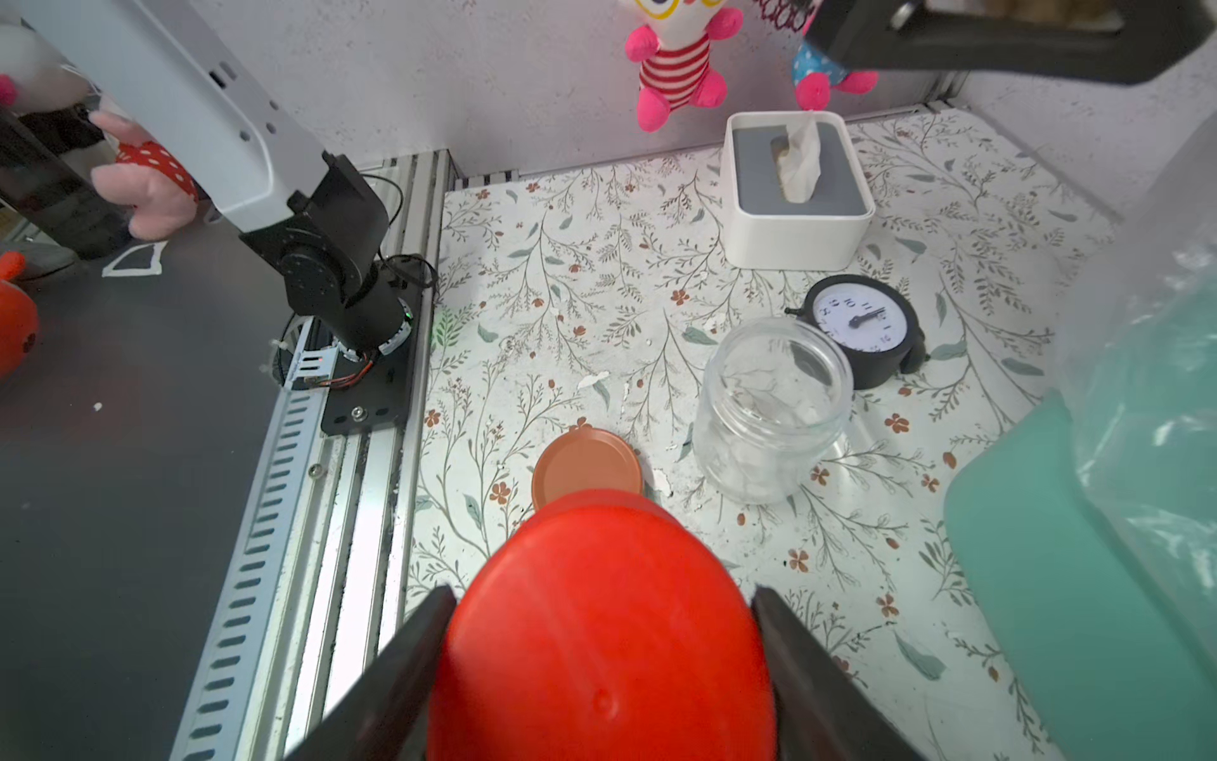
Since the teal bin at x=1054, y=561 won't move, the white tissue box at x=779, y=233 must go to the right in the image to meet it.
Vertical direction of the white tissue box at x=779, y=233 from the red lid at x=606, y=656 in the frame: up
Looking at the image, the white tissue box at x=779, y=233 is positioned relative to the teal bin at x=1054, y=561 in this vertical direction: up.
